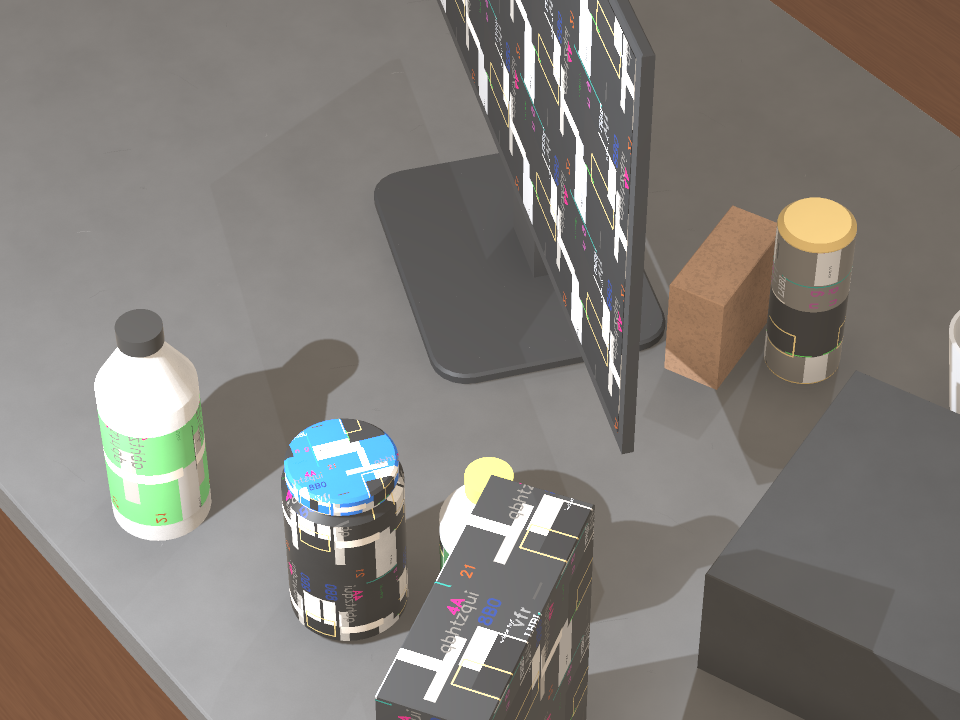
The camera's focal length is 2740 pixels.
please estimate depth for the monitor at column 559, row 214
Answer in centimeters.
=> About 179 cm.
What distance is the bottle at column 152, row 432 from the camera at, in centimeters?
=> About 173 cm.
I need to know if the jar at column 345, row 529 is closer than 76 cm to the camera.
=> No.
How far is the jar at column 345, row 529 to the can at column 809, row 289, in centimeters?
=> About 38 cm.
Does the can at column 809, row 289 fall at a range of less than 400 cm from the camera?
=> Yes.
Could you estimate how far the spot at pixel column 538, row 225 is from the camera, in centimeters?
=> About 186 cm.
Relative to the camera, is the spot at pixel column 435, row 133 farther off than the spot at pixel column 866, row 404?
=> Yes.
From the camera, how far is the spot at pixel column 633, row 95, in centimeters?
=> About 155 cm.
